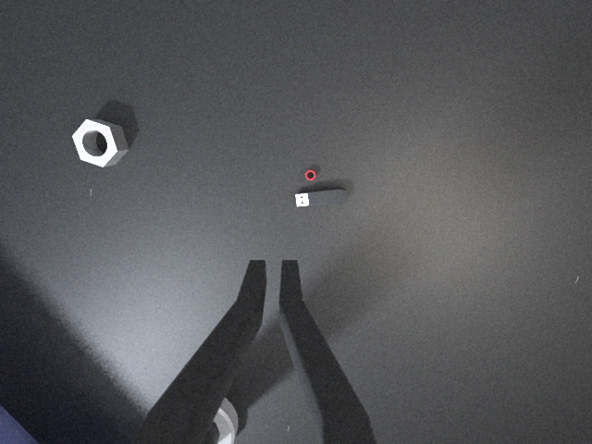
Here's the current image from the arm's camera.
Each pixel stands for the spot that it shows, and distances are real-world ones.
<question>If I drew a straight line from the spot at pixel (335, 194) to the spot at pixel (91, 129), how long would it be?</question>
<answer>around 0.233 meters</answer>
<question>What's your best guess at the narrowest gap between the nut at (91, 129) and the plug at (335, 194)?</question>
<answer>around 0.169 meters</answer>
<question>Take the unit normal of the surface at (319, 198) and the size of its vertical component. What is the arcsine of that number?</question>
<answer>around 90°</answer>
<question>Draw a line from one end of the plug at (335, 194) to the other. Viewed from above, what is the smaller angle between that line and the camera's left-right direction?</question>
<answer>around 7°</answer>
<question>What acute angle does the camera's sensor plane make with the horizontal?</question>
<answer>around 16°</answer>
